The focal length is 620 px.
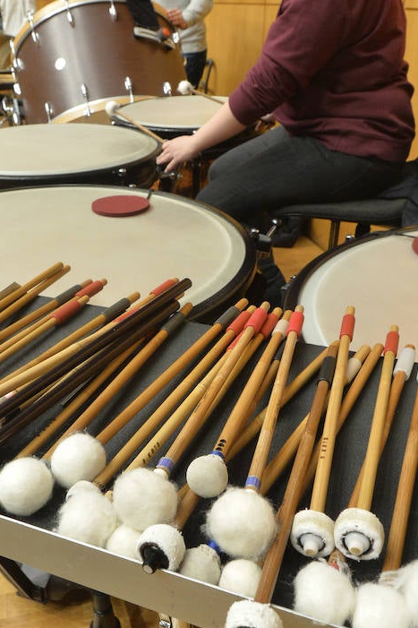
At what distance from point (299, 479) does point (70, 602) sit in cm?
104

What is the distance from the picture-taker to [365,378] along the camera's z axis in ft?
2.08

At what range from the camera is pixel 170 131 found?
2.02 m

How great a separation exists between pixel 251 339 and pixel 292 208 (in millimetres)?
889

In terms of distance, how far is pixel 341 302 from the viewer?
886 mm

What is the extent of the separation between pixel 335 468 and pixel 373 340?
11.6 inches

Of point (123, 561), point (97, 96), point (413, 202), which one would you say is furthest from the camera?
point (97, 96)

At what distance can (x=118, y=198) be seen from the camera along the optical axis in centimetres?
129

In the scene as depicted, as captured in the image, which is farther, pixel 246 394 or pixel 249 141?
pixel 249 141

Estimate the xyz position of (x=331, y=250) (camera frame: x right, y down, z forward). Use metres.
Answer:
(0.21, -0.11, 1.05)

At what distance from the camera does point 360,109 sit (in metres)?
1.53

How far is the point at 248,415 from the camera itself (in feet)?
1.89

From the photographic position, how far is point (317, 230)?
306 centimetres

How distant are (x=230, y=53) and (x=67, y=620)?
11.6 ft

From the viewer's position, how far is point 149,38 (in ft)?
8.49

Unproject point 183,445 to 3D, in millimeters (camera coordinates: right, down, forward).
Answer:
(-22, 114, 531)

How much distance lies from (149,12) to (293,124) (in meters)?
1.35

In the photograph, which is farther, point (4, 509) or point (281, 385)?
point (281, 385)

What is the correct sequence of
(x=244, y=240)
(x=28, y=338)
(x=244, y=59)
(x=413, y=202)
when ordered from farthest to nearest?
(x=244, y=59)
(x=413, y=202)
(x=244, y=240)
(x=28, y=338)

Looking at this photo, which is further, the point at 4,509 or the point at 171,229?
the point at 171,229

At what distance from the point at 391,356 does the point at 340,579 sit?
31cm

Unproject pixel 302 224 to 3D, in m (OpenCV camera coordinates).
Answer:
(0.45, -0.44, 3.05)

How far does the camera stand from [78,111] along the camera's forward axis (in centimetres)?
240
